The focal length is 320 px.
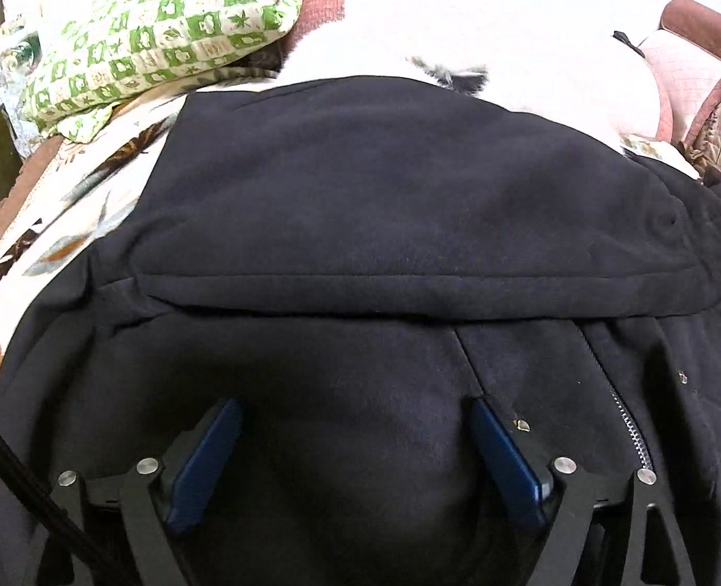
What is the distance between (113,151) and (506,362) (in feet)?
1.476

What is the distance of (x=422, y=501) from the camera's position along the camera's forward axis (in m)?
0.086

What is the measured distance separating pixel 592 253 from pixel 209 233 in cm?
16.8

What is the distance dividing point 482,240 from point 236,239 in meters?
0.096

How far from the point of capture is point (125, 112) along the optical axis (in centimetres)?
33.6

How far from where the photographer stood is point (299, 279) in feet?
0.375

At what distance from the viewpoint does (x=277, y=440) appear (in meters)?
0.098

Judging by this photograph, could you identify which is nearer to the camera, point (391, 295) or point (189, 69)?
point (391, 295)

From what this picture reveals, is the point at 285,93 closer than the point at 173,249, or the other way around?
the point at 173,249

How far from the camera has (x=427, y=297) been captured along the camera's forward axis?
4.49 inches

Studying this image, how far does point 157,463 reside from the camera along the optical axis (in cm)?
6.3

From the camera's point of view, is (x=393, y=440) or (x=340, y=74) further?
(x=340, y=74)

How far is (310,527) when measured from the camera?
81mm

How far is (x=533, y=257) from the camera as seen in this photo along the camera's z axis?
11.7 centimetres

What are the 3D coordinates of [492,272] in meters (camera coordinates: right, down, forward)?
(0.050, -0.008, 0.115)

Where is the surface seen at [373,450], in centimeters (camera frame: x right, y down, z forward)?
(0.4, 5.1, 9.5)

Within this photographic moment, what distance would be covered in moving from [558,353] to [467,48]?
1.202 ft

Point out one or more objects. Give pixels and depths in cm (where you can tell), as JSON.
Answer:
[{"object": "white fur collar", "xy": [453, 76], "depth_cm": 29.7}, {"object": "leaf-patterned blanket", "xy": [62, 213]}, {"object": "large black coat", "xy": [385, 213], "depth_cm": 12.1}, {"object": "zipper", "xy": [631, 427]}, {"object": "green checked pillow", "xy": [162, 32]}]
